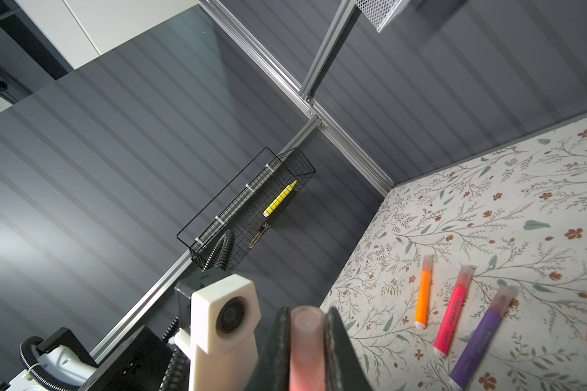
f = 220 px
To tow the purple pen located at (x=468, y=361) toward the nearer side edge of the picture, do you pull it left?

no

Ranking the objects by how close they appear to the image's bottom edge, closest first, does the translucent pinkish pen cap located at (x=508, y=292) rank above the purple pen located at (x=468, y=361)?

no

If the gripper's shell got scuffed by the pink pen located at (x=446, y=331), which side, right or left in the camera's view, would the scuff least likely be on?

left

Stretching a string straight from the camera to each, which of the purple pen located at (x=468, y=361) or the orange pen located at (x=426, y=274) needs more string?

the orange pen

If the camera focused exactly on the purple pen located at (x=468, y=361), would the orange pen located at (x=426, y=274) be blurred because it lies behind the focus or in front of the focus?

behind the focus

